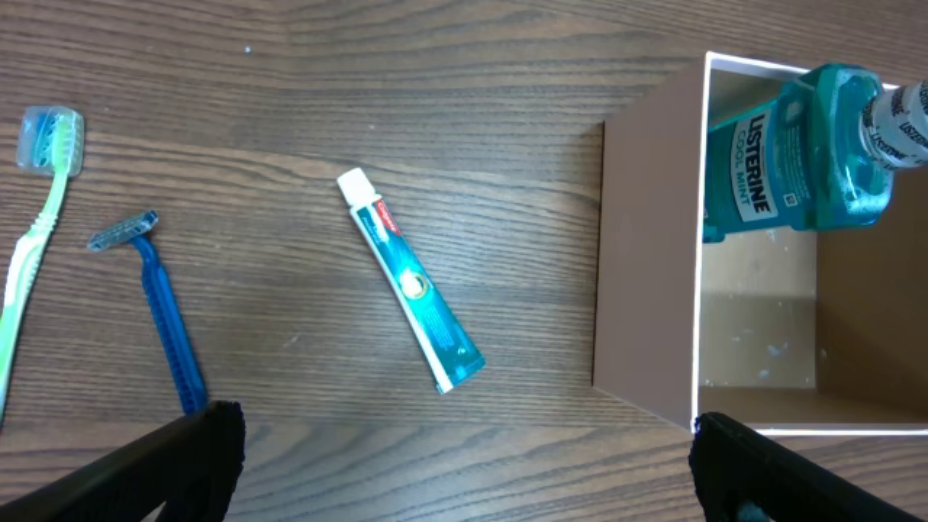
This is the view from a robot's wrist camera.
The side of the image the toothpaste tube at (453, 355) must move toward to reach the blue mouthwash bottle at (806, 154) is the right.
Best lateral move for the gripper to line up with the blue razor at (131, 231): left.
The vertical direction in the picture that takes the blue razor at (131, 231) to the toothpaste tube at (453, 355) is down.
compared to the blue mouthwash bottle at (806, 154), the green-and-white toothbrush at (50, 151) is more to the left in this shot.
